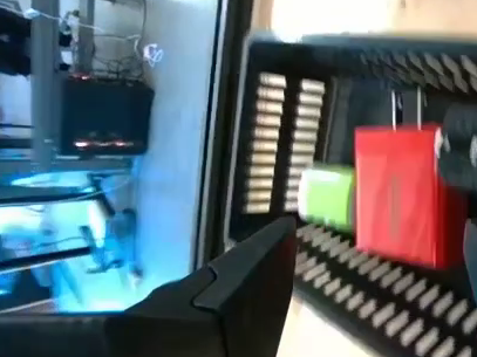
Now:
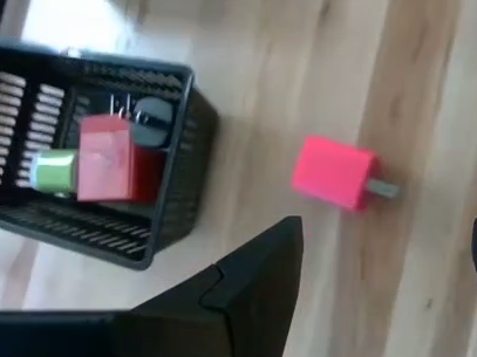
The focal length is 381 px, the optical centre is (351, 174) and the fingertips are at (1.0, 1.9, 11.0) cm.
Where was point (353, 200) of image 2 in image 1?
out of view
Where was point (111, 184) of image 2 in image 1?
[407, 235]
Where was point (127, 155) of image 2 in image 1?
[430, 195]
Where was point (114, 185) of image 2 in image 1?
[411, 237]
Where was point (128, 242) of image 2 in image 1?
[436, 341]
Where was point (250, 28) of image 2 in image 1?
out of view
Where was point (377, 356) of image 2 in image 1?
out of view
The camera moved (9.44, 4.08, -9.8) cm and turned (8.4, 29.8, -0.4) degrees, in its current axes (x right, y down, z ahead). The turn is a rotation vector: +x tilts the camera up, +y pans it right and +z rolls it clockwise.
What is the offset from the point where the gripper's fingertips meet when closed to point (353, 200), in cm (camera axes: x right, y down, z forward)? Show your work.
Match in image 1: out of view, so can't triangulate
Depth ≈ 19.9 cm
Right of the camera = (x - centre x) * depth / focal length = (353 - 351) * 19.9 / 381 = 0.1 cm
Down from the camera = (y - centre y) * depth / focal length = (200 - 174) * 19.9 / 381 = 1.4 cm
From the fingertips = (right, down, depth) - fingertips = (0.1, 1.4, 19.9) - (1.0, 1.9, 11.0) = (-0.9, -0.5, 8.9) cm
Between the fingers? no
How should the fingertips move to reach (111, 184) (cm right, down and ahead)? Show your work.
Match in image 1: (407, 235)
Lens distortion: small
With the camera's turn undone = (407, 235) rotated by (-8.4, -29.8, 0.4) degrees = (199, 301)
Disparity in y = 301 - 184 = 117 px
Pixels from centre = 301 - 174 = 127 px
Depth = (focal length * move down - pixels from centre * move ahead) / disparity = (381 * 4.08 - 127 * (-9.8)) / 117 = (1554.48 - (-1244.6)) / 117 = 2799.08 / 117 = 23.9 cm
Right of the camera = (x - centre x) * depth / focal length = (111 - 351) * 23.9 / 381 = -15.1 cm
Down from the camera = (y - centre y) * depth / focal length = (184 - 174) * 23.9 / 381 = 0.6 cm
From the fingertips = (right, down, depth) - fingertips = (-15.1, 0.6, 23.9) - (1.0, 1.9, 11.0) = (-16.1, -1.3, 12.9) cm
Between the fingers? no
